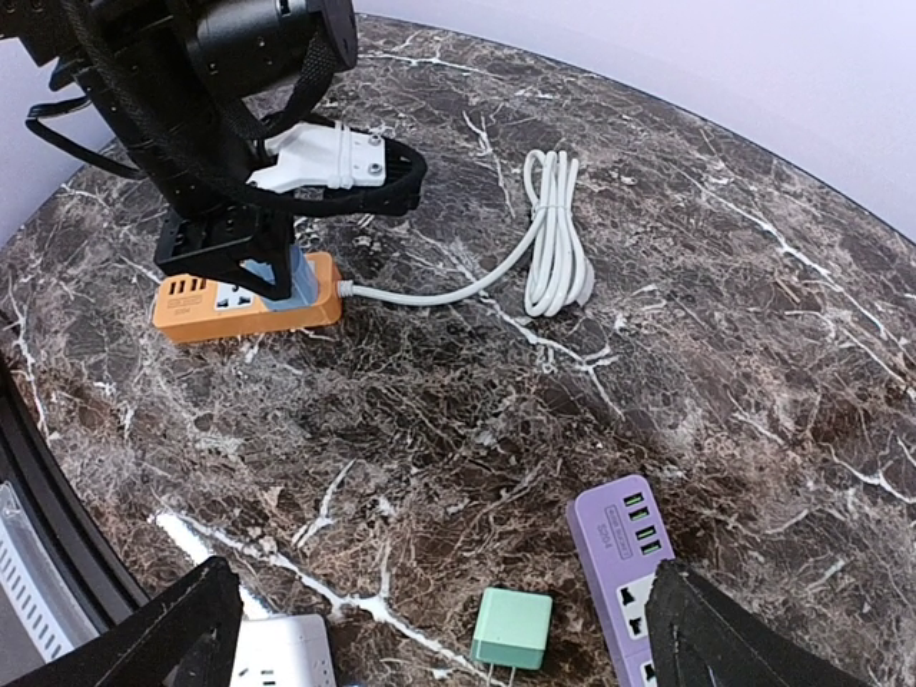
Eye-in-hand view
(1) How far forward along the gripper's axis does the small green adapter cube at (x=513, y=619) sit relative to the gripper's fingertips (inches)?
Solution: 3.6 in.
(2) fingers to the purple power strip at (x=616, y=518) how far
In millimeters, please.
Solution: 202 mm.
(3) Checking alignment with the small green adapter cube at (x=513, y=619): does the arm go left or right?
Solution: Right.
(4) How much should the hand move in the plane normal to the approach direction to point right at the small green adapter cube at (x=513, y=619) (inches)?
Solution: 1.5 in to the right / 6.1 in down.
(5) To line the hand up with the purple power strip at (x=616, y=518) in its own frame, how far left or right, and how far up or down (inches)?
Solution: 3.9 in to the right / 4.6 in down.
